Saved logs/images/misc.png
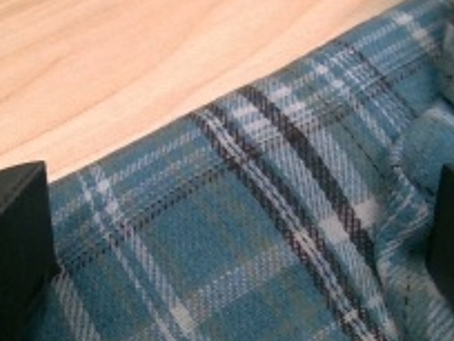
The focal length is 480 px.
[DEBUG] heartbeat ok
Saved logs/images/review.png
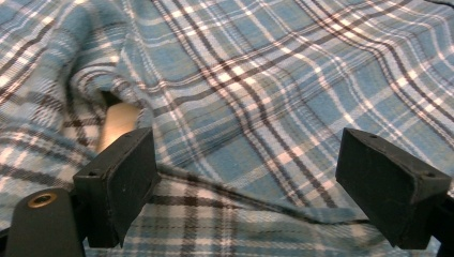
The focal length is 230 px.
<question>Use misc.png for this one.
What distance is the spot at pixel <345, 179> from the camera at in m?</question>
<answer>The camera is 0.111 m from the spot at pixel <345, 179>.</answer>
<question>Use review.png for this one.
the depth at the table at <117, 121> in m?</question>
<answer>Roughly 0.117 m.</answer>
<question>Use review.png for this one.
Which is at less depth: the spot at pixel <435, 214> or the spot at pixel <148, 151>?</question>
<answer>The spot at pixel <435, 214>, it seems.</answer>
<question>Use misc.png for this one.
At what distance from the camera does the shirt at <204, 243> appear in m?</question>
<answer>It's about 0.107 m away.</answer>
